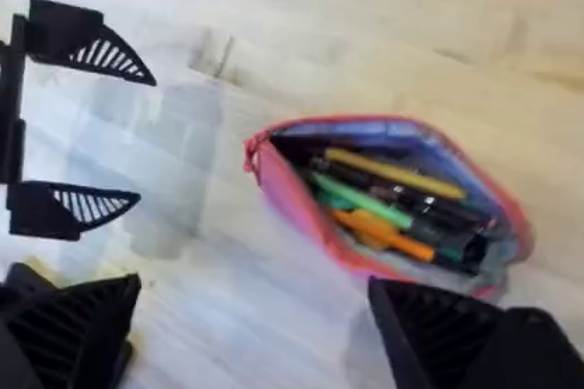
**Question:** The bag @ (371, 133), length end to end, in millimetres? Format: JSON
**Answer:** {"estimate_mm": 184}

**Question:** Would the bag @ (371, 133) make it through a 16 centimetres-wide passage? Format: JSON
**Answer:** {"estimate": true}

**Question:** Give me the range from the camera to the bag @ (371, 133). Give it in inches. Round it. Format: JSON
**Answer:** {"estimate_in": 14}

